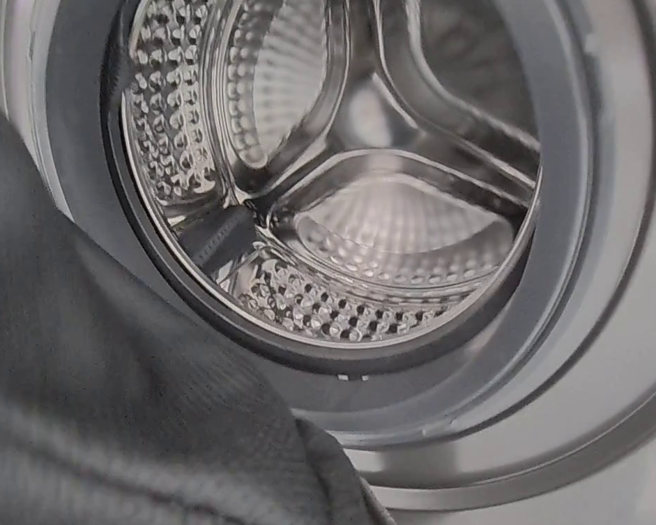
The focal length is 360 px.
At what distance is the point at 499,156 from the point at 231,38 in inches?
14.07

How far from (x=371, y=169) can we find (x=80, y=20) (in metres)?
0.328

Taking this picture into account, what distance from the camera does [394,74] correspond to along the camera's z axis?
1.150 feet

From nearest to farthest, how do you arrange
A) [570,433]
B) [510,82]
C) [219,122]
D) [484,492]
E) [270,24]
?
1. [570,433]
2. [484,492]
3. [510,82]
4. [270,24]
5. [219,122]

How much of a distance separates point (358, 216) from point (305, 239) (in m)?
0.091

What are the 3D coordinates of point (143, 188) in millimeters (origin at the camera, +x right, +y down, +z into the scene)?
(-160, -66, 291)

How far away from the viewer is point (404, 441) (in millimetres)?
184

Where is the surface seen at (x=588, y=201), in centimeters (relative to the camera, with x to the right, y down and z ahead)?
(7.9, -1.9, 9.6)

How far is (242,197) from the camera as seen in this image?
20.55 inches

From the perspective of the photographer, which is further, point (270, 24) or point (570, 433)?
point (270, 24)

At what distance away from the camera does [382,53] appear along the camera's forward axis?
343 millimetres

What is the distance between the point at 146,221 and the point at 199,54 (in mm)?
262

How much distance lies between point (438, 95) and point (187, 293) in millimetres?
312

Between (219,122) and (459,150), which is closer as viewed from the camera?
(459,150)

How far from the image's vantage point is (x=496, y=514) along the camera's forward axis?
0.178 m

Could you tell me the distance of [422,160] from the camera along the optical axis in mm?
391

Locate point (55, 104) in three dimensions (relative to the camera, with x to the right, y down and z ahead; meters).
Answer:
(-0.174, -0.104, 0.187)

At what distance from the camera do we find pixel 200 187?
18.60 inches

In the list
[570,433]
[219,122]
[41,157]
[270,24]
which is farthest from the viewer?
[219,122]

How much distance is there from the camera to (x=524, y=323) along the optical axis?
0.408 ft

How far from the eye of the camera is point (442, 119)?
0.359 metres

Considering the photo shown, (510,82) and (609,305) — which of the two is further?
(510,82)

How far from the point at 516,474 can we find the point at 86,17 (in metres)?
0.353
